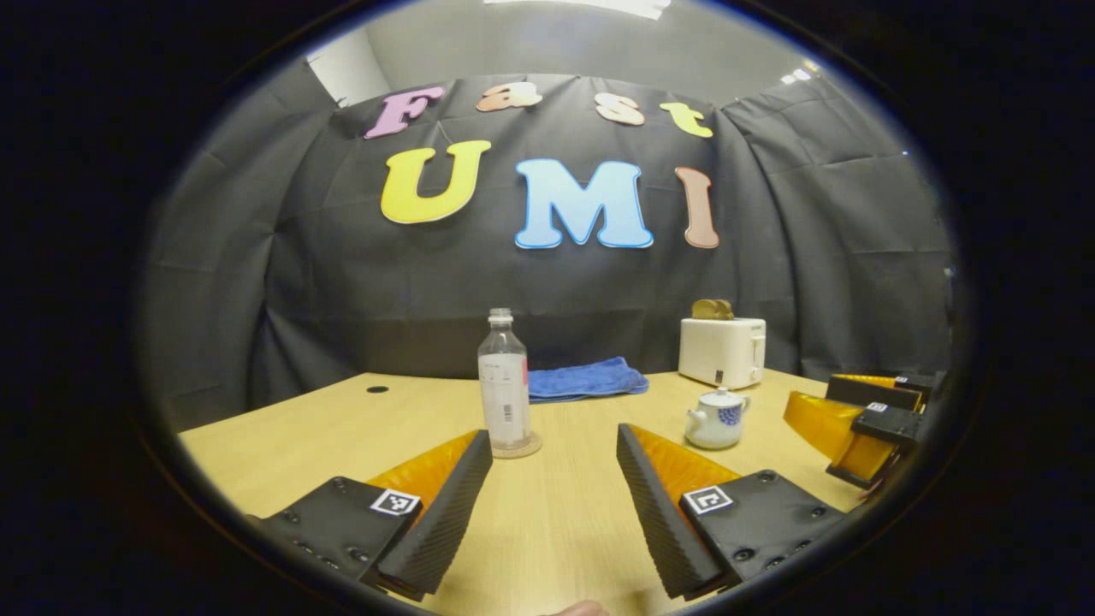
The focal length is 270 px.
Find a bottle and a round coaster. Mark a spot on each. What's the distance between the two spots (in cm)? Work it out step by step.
Bottle: pixel (504, 386), depth: about 33.9 cm
Round coaster: pixel (517, 453), depth: about 33.3 cm
Difference across the image: about 11.4 cm
Depth difference = 33.9 - 33.3 = 0.6 cm
Straight-line distance = sqrt(difference across the image^2 + depth difference^2) = sqrt(11.4^2 + 0.6^2) = 11.4 cm
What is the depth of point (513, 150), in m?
0.722
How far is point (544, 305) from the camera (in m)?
0.724
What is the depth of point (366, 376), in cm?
71.3
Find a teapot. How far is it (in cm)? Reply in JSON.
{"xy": [717, 418], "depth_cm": 27.6}
